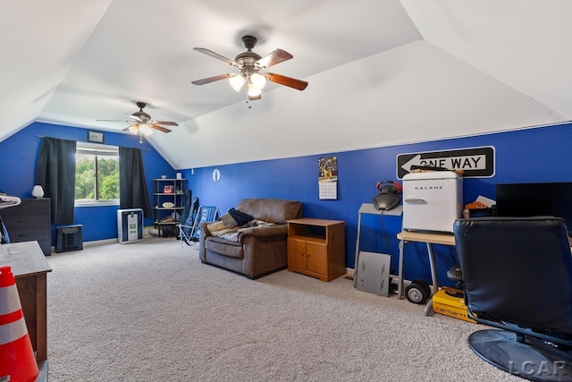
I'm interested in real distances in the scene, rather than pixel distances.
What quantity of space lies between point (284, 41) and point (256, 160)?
2.79m

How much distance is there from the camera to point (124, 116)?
4.93m

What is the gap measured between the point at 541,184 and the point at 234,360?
114 inches

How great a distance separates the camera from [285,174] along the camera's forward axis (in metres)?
4.57

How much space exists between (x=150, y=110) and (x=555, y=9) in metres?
4.90

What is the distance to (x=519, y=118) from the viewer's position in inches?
98.0

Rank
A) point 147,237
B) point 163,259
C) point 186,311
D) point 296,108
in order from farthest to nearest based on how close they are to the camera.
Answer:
point 147,237 > point 163,259 > point 296,108 > point 186,311

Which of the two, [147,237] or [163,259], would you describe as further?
[147,237]

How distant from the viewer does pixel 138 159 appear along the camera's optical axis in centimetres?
628

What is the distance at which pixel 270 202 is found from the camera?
14.6 ft

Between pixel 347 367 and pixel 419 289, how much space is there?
52.7 inches

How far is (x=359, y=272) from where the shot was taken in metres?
3.14

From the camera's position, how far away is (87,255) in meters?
4.83

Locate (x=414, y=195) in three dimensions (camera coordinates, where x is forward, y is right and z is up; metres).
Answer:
(2.69, 1.31, -0.05)

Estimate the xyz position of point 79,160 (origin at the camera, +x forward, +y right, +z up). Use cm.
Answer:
(566, -443, 65)

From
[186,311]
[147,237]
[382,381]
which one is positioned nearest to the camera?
[382,381]

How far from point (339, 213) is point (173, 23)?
116 inches

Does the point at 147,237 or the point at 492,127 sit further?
the point at 147,237

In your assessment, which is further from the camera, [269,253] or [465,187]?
[269,253]

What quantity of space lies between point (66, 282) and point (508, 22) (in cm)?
507

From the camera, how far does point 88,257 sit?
4.70m

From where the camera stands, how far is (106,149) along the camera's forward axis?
235 inches

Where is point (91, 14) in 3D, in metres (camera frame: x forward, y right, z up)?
(1.93, -1.43, 1.29)
